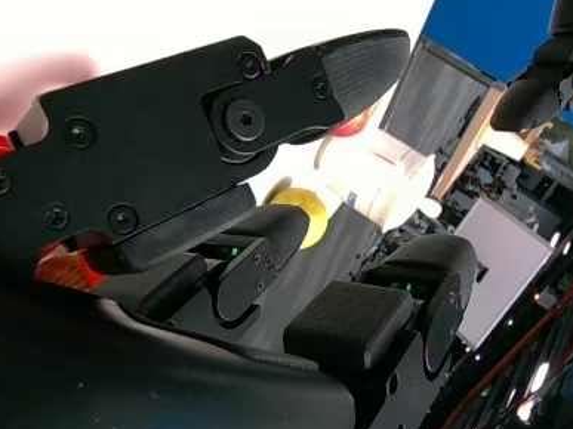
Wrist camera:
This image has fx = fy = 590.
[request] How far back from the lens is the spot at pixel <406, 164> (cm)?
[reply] The distance between the lens and the spot at pixel <406, 164> is 55.5 centimetres.
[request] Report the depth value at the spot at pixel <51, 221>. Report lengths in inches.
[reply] Along the camera's viewing axis, the spot at pixel <51, 221> is 2.8 inches out.
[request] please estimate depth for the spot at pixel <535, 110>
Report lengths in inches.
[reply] Along the camera's viewing axis, the spot at pixel <535, 110> is 11.2 inches out.
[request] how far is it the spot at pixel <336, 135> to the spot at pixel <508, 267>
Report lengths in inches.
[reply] From the spot at pixel <336, 135> to the spot at pixel <508, 267> it is 47.9 inches.
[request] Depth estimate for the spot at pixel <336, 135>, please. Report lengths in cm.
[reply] In camera coordinates, the spot at pixel <336, 135> has a depth of 58.6 centimetres.
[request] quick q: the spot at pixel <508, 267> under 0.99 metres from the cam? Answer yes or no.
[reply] No.
